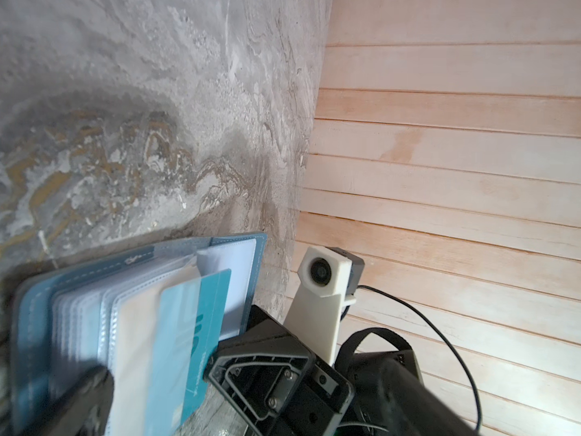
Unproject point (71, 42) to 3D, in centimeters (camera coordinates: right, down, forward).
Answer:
(-6.4, -4.8, 7.0)

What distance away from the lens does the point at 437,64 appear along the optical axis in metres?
0.544

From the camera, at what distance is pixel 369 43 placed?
55.5 centimetres

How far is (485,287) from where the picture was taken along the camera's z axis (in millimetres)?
600

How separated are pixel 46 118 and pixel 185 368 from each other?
0.123m

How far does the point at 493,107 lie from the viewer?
54.4cm

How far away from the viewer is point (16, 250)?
64mm

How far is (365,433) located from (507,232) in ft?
1.551

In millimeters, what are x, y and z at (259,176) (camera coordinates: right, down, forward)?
(-32, -37, 264)

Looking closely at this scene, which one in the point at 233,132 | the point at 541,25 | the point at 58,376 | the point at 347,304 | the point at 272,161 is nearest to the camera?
the point at 58,376

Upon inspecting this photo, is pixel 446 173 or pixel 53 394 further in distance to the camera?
pixel 446 173

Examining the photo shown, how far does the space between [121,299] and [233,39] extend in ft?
0.502

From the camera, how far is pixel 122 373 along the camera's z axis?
0.303 feet

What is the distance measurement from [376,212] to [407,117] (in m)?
0.178

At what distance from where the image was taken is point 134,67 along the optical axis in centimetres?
9.4

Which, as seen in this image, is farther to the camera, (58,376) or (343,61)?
(343,61)

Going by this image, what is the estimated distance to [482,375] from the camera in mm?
630

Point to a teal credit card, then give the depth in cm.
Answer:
(204, 320), 14.5 cm
